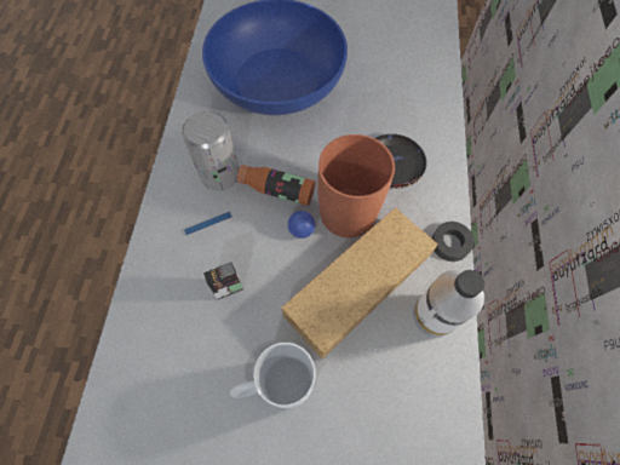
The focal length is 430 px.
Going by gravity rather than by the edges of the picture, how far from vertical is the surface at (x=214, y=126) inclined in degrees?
90 deg
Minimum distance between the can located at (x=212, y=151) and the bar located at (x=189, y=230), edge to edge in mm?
41 mm
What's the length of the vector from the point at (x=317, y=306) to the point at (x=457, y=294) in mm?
178 mm
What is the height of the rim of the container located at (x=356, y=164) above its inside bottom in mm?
131 mm
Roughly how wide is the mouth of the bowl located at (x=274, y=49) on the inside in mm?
240 mm
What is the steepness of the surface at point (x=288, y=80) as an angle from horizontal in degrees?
0 deg
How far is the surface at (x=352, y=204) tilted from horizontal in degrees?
90 deg
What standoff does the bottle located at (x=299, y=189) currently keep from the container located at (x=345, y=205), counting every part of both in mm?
15 mm
